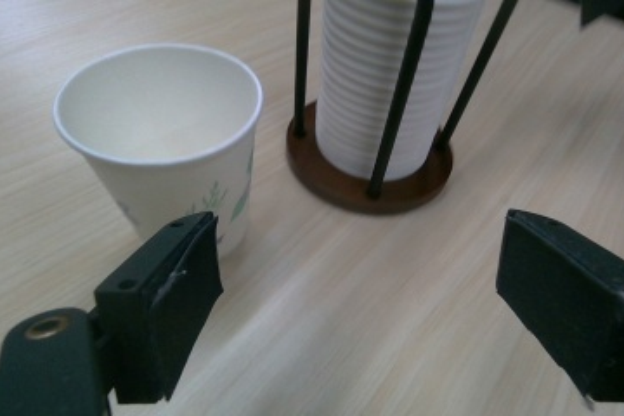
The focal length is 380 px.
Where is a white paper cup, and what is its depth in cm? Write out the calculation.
Pixel: (158, 108)
Opposite edges: (140, 236), (166, 45)
Size in pixels = √((166 − 140)² + (236 − 45)²) = 193 px
Physical size ≈ 8.0 cm
Distance = focal length × physical size / size in pixels = 380 × 8.0 / 193 = 15.8 cm
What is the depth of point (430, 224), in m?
0.219
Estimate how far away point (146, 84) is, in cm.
16.2
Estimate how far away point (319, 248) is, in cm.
20.0
